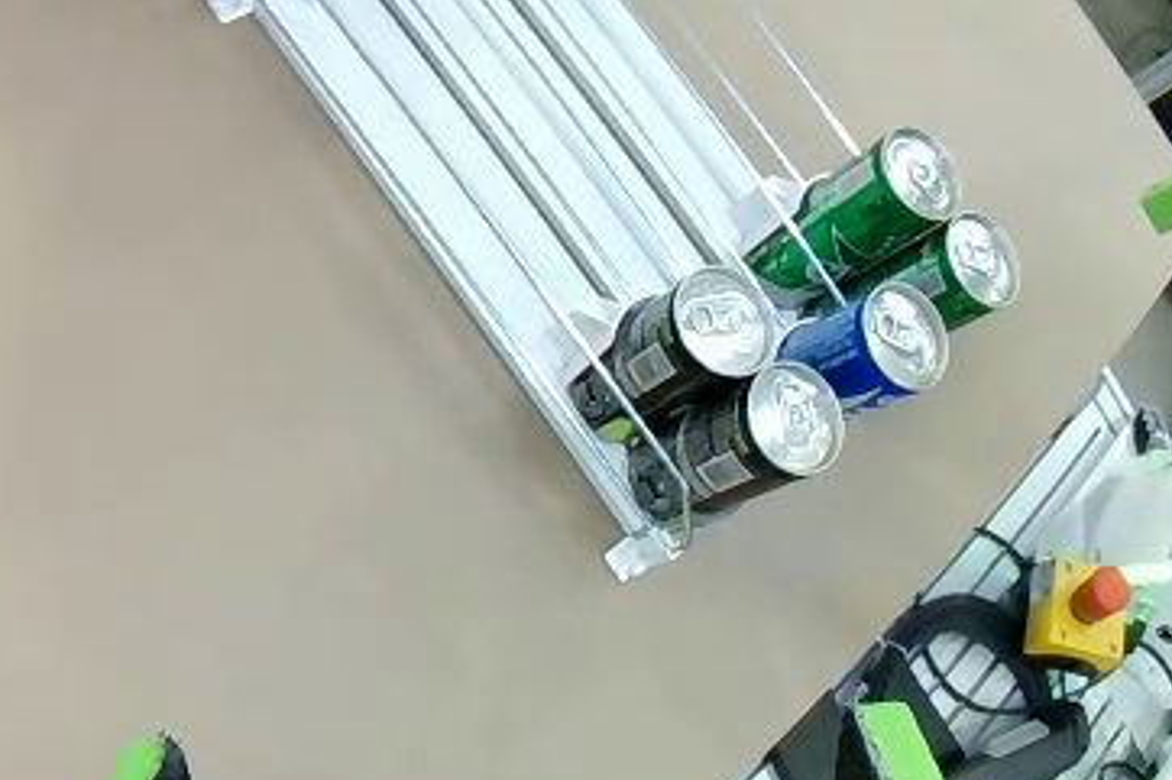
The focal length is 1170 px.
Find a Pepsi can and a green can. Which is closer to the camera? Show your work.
Pepsi can: pixel (875, 347), depth ≈ 50.1 cm
Green can: pixel (862, 215), depth ≈ 55.7 cm
Compare the depths: 50.1 < 55.7
Answer: Pepsi can
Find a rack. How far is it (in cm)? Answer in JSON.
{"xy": [539, 137], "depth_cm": 63.6}
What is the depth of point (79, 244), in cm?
54.3
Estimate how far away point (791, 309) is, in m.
0.64
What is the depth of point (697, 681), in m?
0.59
